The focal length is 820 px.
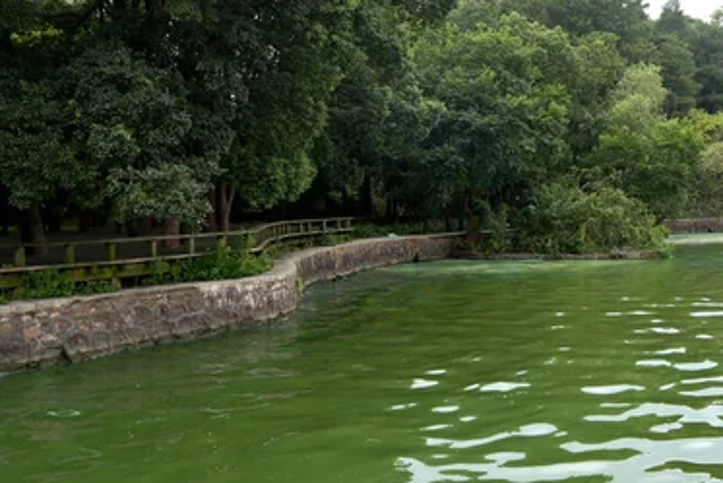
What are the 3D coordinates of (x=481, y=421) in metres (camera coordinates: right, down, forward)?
(1.11, 1.66, 7.63)

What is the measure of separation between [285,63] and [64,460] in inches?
549

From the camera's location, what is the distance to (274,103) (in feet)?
66.4

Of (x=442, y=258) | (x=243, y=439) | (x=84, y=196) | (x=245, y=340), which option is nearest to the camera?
(x=243, y=439)

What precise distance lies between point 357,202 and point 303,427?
34.4 meters

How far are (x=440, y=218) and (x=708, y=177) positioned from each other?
21358mm

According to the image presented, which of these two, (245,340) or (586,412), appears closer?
(586,412)

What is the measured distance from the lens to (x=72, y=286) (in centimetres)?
1351

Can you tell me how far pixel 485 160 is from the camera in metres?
32.0

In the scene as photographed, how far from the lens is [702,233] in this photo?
48.7 meters

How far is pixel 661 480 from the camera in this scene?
5850mm

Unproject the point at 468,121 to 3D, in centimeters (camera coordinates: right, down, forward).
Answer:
(422, -475, 3198)

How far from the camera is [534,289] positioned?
757 inches

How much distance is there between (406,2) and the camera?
73.8 ft

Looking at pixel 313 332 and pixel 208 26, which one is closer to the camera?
pixel 313 332

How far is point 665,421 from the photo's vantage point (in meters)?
7.33

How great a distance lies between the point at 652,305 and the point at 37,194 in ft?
36.9

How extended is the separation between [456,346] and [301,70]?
33.6ft

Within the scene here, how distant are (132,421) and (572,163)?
1321 inches

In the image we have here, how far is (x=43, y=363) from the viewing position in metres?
12.0

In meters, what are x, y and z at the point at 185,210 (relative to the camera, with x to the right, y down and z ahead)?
(-2.98, -0.54, 14.14)

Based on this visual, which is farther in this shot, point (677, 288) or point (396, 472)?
point (677, 288)

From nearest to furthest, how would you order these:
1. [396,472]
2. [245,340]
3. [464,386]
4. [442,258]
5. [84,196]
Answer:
1. [396,472]
2. [464,386]
3. [245,340]
4. [84,196]
5. [442,258]
